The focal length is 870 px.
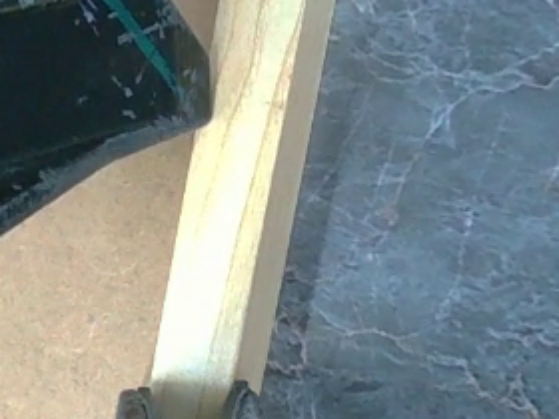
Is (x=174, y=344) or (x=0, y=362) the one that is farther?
(x=0, y=362)

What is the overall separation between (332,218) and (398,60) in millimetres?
29

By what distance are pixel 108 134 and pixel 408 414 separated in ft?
0.226

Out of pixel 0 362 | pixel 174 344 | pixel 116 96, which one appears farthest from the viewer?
pixel 0 362

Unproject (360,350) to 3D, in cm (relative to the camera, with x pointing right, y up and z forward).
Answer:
(1.4, -2.5, 15.0)

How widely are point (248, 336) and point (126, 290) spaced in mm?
29

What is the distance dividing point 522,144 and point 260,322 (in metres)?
0.052

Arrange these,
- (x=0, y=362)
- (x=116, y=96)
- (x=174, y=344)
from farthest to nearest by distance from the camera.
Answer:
(x=0, y=362), (x=174, y=344), (x=116, y=96)

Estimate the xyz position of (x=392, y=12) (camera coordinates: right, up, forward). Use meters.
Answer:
(0.019, 0.033, 0.154)

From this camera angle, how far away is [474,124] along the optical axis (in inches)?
5.83

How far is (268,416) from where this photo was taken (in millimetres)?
155

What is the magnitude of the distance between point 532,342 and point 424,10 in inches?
2.29

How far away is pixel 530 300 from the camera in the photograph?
142 millimetres

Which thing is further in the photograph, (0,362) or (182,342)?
(0,362)

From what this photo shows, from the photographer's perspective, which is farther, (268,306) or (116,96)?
(268,306)

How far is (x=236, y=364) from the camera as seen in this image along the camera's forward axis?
0.143 metres

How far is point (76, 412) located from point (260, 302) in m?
0.045

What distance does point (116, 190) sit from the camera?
0.534 feet

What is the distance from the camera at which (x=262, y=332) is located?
0.148 metres

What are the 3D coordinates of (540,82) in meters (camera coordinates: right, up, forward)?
(0.041, 0.020, 0.146)

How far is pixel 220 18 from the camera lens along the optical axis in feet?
0.497

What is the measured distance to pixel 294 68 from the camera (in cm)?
14.7

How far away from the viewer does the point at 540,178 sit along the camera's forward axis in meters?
0.144
